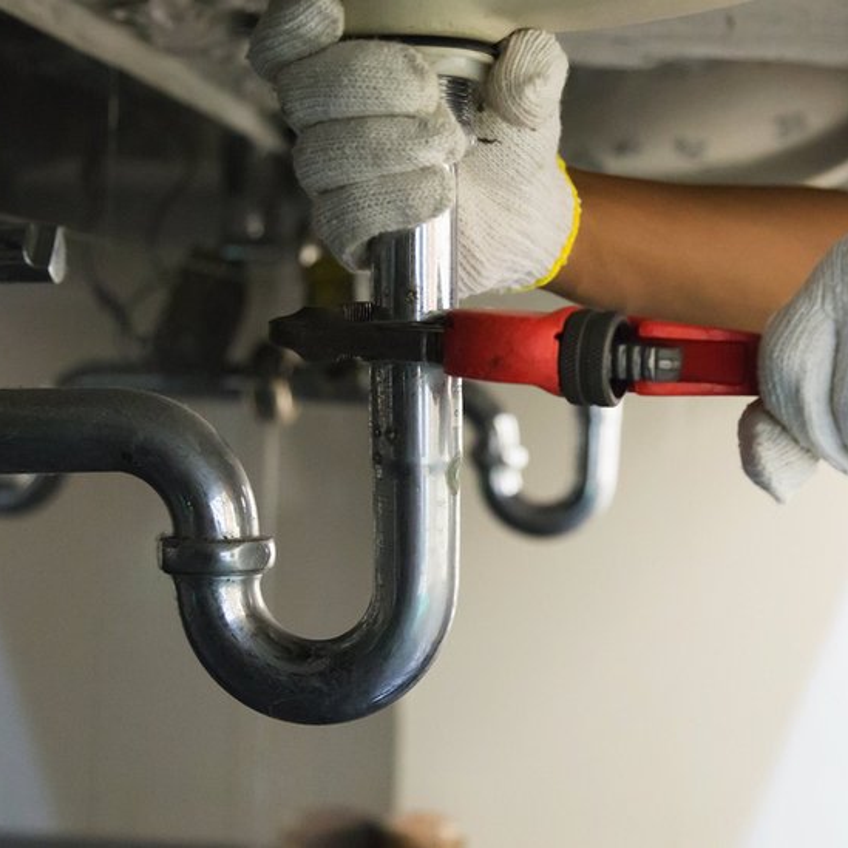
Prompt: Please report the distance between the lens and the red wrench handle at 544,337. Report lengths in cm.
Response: 59.5cm.

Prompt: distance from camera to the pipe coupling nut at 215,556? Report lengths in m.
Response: 0.628m.

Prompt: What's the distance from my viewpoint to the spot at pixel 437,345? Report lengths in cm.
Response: 63.1cm.

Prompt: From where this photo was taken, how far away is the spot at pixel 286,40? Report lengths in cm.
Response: 63.4cm.

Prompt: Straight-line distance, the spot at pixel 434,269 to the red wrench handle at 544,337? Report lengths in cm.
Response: 8.0cm.

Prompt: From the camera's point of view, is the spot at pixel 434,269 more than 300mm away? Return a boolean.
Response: True

